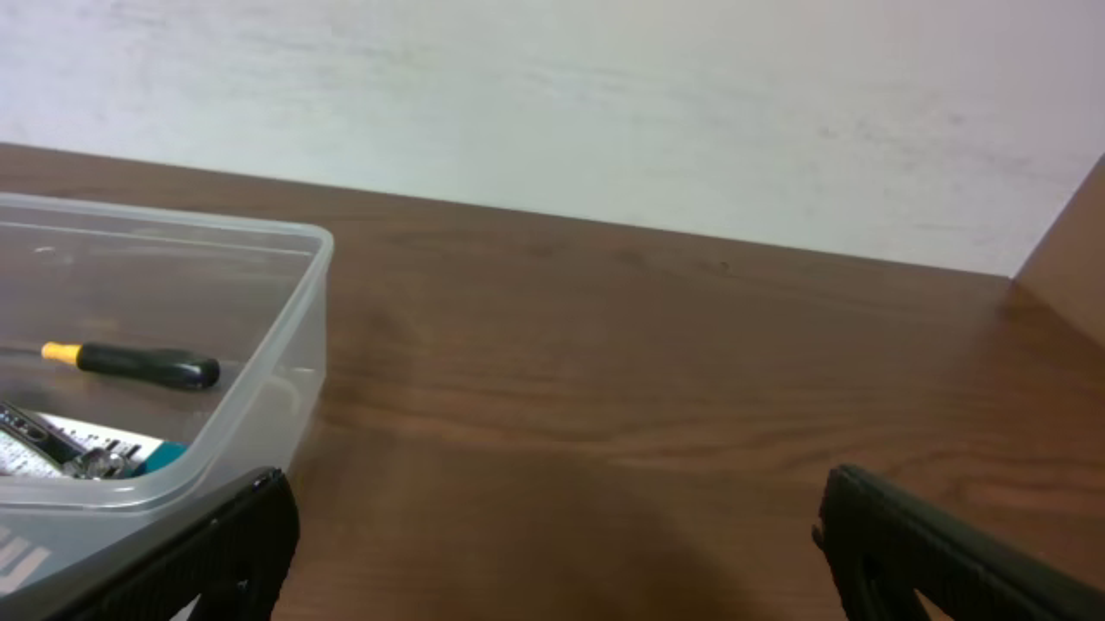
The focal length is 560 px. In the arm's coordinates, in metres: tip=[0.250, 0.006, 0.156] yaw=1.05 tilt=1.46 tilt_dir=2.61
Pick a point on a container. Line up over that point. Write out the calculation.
Container: at (135, 276)
Going straight down, the gripper lands: below the image
Offset right in the image ≈ -0.232 m
Offset up in the image ≈ 0.219 m
Image right, in the arm's axes = (cos(yaw), sin(yaw)) = (cos(1.05), sin(1.05)) = (0.498, 0.867)
Image up, in the arm's axes = (-sin(yaw), cos(yaw)) = (-0.867, 0.498)
Move = offset right · image right + offset up · image up = -0.232 · (0.498, 0.867) + 0.219 · (-0.867, 0.498) = (-0.305, -0.092) m
Goal = tip + move = (0.250, 0.006) + (-0.305, -0.092) = (-0.055, -0.086) m
Length of the move = √((-0.305)² + (-0.092)²) = 0.319 m
Lined up before moving (within 0.02 m)? 0.319 ≥ 0.02, so no
